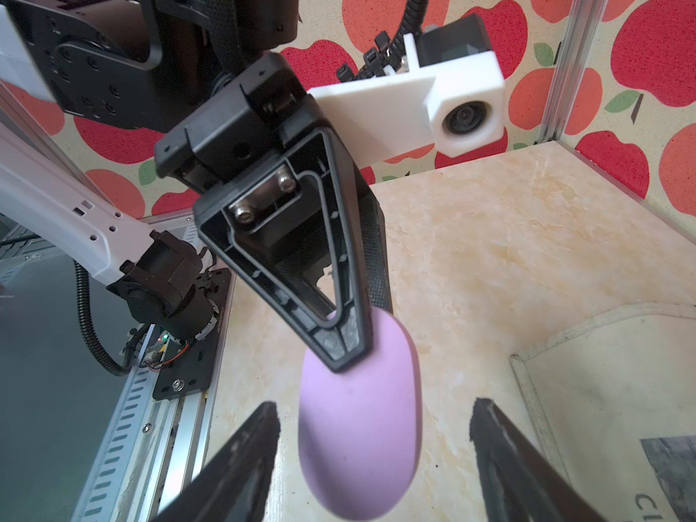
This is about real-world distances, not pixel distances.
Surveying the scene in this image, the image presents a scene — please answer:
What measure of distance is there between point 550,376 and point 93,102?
0.407 m

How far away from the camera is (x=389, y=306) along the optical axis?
0.378 feet

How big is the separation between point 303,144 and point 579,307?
1.408 feet

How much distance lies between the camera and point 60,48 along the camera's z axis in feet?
0.452

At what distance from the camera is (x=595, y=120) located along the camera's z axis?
1.811 ft

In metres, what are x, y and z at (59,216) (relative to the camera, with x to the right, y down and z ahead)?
(-0.279, -0.041, 0.308)

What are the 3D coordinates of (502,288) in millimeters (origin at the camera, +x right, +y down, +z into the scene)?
(226, 37, 410)

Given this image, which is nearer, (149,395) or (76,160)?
(149,395)

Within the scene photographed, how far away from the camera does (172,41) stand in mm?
136

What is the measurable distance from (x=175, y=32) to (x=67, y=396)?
51.0cm

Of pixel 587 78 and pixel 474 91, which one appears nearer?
pixel 474 91

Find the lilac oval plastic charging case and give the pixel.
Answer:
(358, 434)

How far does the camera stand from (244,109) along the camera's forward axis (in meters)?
0.104

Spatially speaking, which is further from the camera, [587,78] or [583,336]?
[587,78]

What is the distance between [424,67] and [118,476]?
1.577 ft

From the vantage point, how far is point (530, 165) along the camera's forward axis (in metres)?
0.581

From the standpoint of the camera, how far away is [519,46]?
0.542 metres

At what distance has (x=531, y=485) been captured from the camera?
0.060 metres
